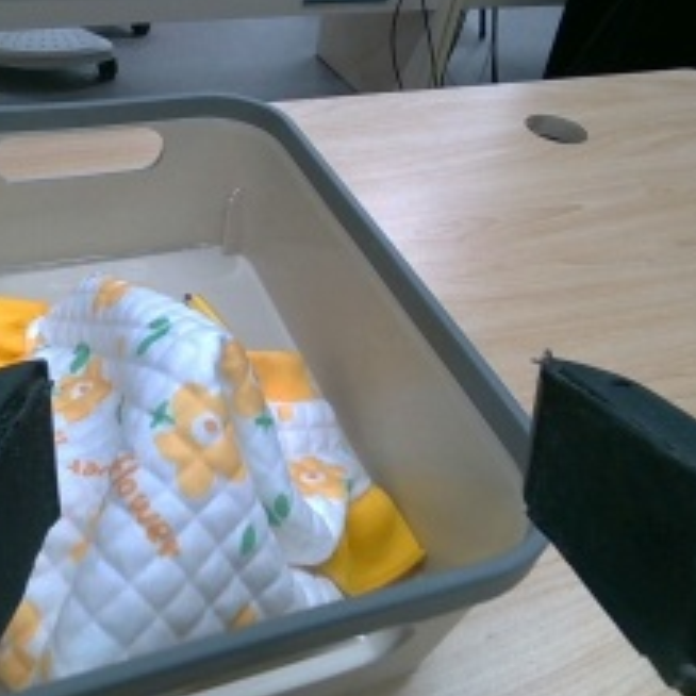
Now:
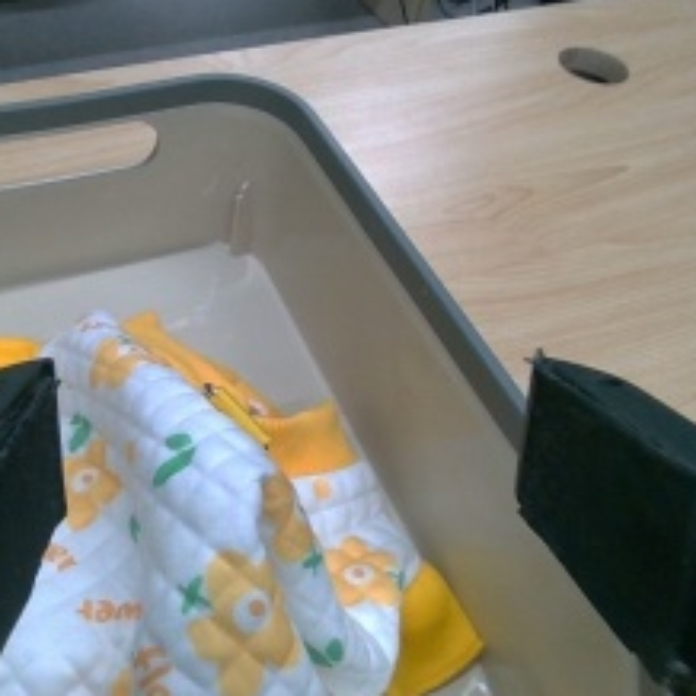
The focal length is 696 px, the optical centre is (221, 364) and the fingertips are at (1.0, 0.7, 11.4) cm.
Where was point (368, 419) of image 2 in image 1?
[332, 374]
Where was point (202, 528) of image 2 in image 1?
[172, 371]
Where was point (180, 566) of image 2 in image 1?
[152, 398]
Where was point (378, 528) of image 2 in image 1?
[335, 455]
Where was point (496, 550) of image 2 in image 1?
[441, 477]
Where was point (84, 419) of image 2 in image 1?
[85, 346]
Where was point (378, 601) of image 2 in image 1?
[327, 495]
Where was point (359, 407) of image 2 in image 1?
[325, 366]
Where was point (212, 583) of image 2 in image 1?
[176, 406]
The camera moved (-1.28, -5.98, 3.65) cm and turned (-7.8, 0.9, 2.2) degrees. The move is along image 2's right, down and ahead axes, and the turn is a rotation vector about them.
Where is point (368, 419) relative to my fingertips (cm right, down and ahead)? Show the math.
Match in image 1: (332, 374)
Lens distortion: small
With the camera's turn undone = (332, 374) rotated by (7.8, -0.9, -2.2) degrees = (320, 275)
Shift in y = 275 - 419 = -144 px
Pixels from centre = 275 - 364 = -89 px
Depth = (focal length · move down - pixels from centre · move ahead) / shift = (696 · (-5.98) - (-89) · 3.65) / (-144) = (-4162.08 - (-324.85)) / (-144) = -3837.23 / (-144) = 26.6 cm
Right of the camera = (x - centre x) · depth / focal length = (368 - 221) · 26.6 / 696 = 5.6 cm
Down from the camera = (y - centre y) · depth / focal length = (419 - 364) · 26.6 / 696 = 2.1 cm
Offset = (right, down, depth) - fingertips = (5.6, 2.1, 26.6) - (1.0, 0.7, 11.4) = (4.6, 1.4, 15.2) cm
Between the fingers? no
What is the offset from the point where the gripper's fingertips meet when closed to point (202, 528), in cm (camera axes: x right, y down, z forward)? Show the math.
Match in image 1: (172, 371)
Lens distortion: small
With the camera's turn undone = (172, 371) rotated by (7.8, -0.9, -2.2) degrees = (159, 278)
Shift in y = 278 - 528 = -250 px
Pixels from centre = 278 - 364 = -86 px
Depth = (focal length · move down - pixels from centre · move ahead) / shift = (696 · (-5.98) - (-86) · 3.65) / (-250) = (-4162.08 - (-313.9)) / (-250) = -3848.18 / (-250) = 15.4 cm
Right of the camera = (x - centre x) · depth / focal length = (202 - 221) · 15.4 / 696 = -0.4 cm
Down from the camera = (y - centre y) · depth / focal length = (528 - 364) · 15.4 / 696 = 3.6 cm
Offset = (right, down, depth) - fingertips = (-0.4, 3.6, 15.4) - (1.0, 0.7, 11.4) = (-1.4, 2.9, 4.0) cm
Between the fingers? no
